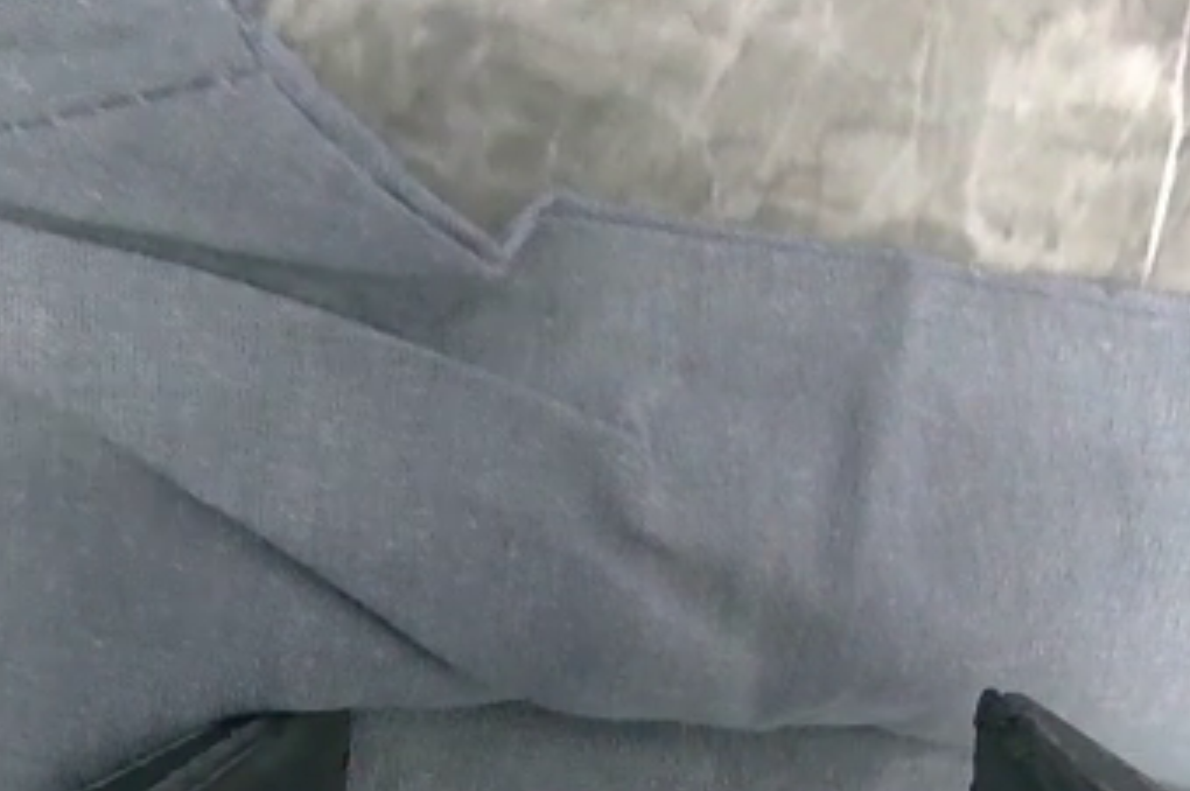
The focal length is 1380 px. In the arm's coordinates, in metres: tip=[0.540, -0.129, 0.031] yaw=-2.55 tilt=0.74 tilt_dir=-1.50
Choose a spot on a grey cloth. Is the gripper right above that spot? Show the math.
Grey cloth: at (57, 411)
Where the gripper would land: (610, 679)
Error right in the image ≈ -0.056 m
Error up in the image ≈ 0.034 m
Image right, in the arm's axes = (cos(yaw), sin(yaw)) = (cos(-2.55), sin(-2.55)) = (-0.830, -0.558)
Image up, in the arm's axes = (-sin(yaw), cos(yaw)) = (0.558, -0.830)
Move = error right · image right + error up · image up = -0.056 · (-0.830, -0.558) + 0.034 · (0.558, -0.830) = (0.065, 0.003) m
New position = tip + move = (0.540, -0.129) + (0.065, 0.003) = (0.605, -0.126) m
Length of the move = √(0.065² + 0.003²) = 0.065 m
Lined up (within 0.02 m)? 0.065 ≥ 0.02, so no
